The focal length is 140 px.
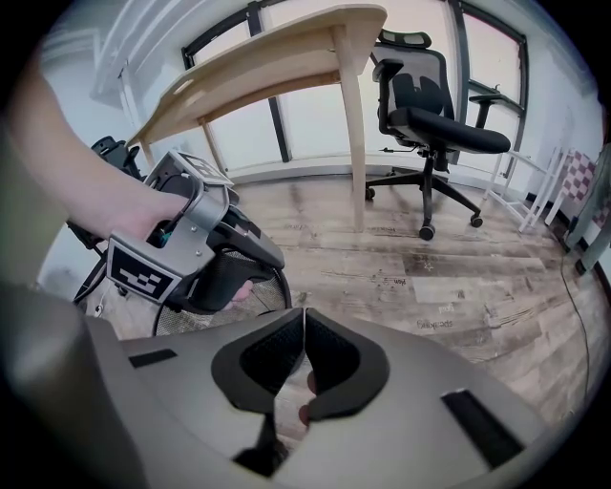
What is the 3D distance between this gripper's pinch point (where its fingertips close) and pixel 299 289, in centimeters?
35.6

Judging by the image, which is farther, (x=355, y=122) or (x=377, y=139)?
(x=377, y=139)

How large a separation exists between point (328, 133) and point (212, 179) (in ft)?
4.585

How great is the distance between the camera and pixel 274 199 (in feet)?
3.062

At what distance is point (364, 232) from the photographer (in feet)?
1.901

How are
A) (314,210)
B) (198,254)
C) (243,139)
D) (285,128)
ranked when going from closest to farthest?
1. (198,254)
2. (314,210)
3. (285,128)
4. (243,139)

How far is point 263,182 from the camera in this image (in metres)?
1.230

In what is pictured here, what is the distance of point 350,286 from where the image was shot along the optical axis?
16.77 inches

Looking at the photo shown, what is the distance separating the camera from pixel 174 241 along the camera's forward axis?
84mm

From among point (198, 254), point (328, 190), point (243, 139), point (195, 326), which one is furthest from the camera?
point (243, 139)

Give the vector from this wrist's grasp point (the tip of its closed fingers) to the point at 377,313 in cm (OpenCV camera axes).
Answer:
(20.7, 14.9, 24.3)

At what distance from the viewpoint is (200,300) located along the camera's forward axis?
0.371ft

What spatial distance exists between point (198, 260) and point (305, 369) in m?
0.360

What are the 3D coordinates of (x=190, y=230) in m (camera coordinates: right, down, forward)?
(-0.091, -0.008, 0.096)

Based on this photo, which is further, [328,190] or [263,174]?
[263,174]

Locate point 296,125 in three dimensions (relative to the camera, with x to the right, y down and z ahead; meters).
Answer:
(-0.082, -1.074, 1.138)

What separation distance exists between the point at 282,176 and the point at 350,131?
934 mm

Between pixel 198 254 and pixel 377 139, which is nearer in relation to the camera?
pixel 198 254

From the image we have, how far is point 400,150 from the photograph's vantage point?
3.410 ft

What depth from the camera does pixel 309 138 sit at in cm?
120.2

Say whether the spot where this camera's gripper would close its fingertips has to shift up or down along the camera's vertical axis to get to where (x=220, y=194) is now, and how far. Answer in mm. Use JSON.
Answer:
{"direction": "up", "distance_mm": 98}

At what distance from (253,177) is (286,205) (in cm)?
70.5

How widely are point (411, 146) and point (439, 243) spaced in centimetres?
54.5

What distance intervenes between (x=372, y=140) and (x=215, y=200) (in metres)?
1.450

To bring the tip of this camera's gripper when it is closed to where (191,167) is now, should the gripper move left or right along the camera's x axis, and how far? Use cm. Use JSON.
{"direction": "left", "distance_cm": 10.0}

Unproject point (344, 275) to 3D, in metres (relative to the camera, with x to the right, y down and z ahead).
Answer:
(0.128, 0.115, 0.457)

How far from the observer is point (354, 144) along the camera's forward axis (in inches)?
15.18
